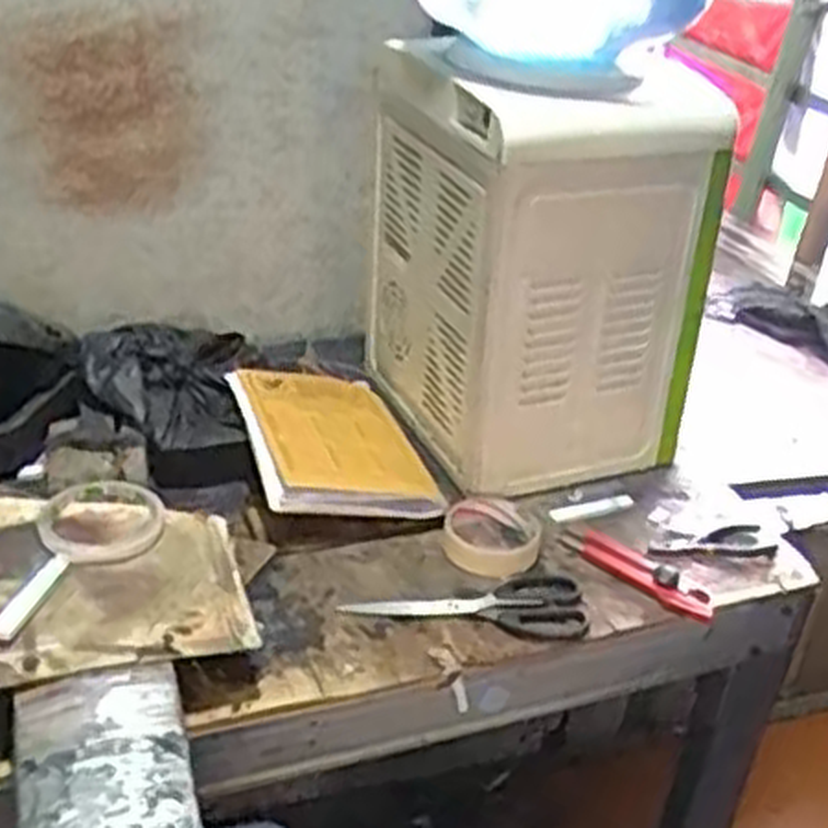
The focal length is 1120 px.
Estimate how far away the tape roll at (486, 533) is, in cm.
93.3
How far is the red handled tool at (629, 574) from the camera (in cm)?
92.3
